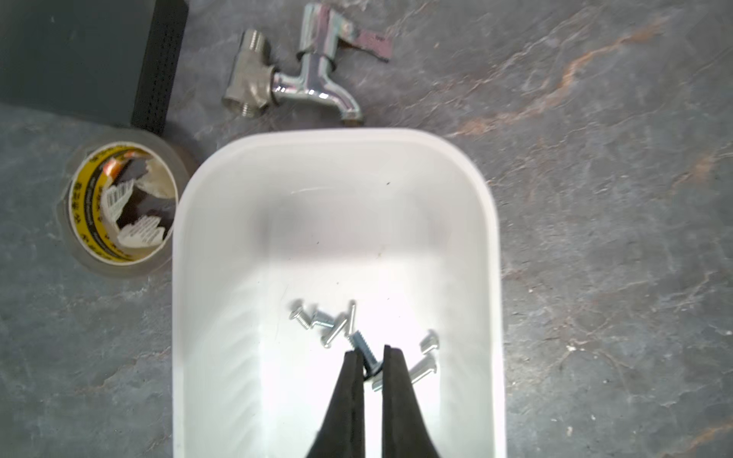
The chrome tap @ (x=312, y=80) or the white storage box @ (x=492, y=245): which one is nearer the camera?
the white storage box
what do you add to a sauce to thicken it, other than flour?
Cornstarch slurry
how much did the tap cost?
Can't tell the tap's price from a photo.
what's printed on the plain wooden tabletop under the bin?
It's not wooden, it's a grey marble-look surface.
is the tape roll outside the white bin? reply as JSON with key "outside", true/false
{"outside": true}
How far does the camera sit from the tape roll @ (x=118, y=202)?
18.6 centimeters
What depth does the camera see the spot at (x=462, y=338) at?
15.8 centimeters
